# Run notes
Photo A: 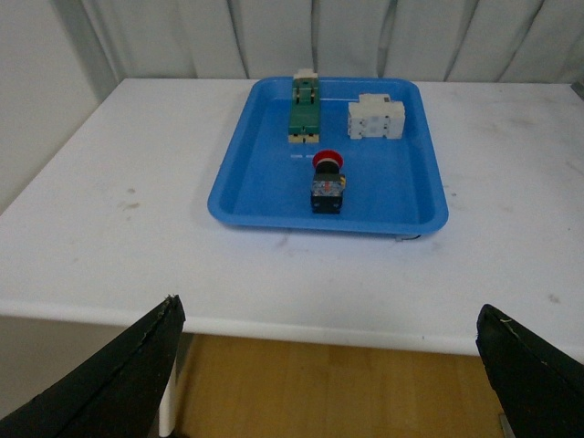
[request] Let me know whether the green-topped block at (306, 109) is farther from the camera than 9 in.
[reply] yes
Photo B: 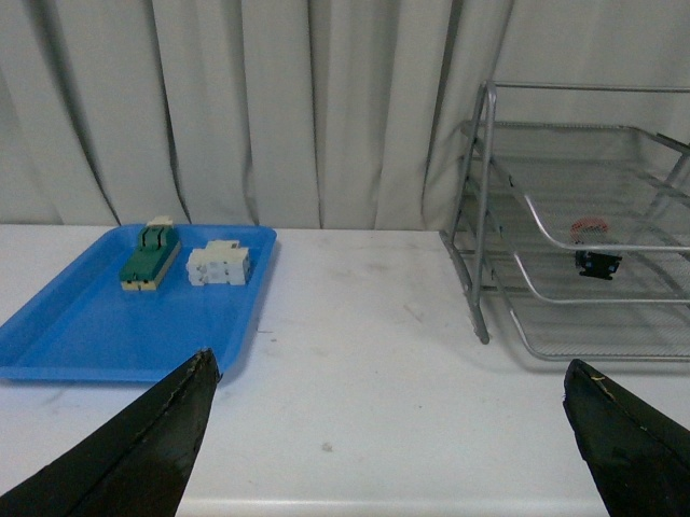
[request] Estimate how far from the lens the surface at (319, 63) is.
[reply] 23 in
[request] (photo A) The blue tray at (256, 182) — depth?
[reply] 19 in
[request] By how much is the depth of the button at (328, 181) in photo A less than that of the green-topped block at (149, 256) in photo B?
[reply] 7 in
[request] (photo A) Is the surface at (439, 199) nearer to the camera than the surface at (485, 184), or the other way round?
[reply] the surface at (439, 199)
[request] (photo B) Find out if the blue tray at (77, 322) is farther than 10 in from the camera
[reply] yes
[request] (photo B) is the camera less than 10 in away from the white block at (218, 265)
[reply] no
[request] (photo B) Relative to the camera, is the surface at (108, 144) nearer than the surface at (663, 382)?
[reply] no
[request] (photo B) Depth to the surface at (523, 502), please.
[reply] 13 in
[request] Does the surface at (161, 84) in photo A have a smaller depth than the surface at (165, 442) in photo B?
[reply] no
